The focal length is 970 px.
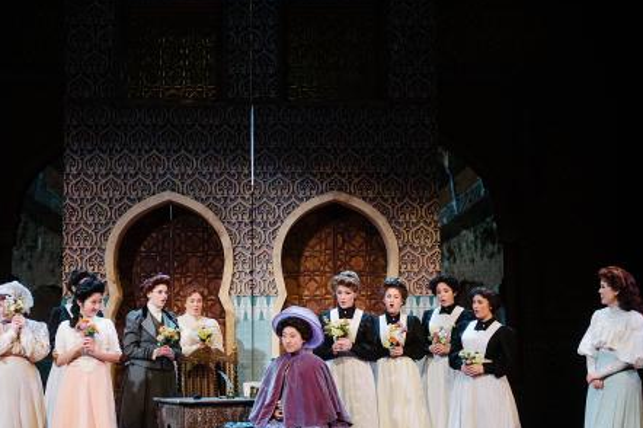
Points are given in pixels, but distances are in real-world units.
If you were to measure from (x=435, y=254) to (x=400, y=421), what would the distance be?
2181 millimetres

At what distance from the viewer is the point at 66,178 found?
370 inches

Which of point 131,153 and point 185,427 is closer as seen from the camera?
point 185,427

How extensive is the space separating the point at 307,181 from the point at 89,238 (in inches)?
87.4

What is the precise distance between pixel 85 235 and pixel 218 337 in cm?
183

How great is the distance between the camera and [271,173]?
383 inches

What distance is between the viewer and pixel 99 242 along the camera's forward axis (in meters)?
9.40

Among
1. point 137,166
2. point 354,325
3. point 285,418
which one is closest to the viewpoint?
point 285,418

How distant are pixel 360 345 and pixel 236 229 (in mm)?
2176

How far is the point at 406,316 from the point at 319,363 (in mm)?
1599

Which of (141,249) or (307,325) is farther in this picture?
(141,249)

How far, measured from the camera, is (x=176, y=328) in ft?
26.4

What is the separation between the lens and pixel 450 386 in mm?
8351

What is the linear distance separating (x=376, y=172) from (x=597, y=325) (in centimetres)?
321

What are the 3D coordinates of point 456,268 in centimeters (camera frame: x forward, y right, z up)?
(1588, 218, -89)

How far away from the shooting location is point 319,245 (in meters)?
10.1

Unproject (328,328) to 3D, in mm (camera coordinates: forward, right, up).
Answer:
(7828, 53, -920)

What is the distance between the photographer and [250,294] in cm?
947

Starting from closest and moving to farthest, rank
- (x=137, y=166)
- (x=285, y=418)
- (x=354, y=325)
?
(x=285, y=418)
(x=354, y=325)
(x=137, y=166)

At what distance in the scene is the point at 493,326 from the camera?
7.73 meters

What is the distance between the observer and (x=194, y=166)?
965 centimetres

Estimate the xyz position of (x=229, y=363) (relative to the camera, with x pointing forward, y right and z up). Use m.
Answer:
(8.55, -0.82, -1.32)
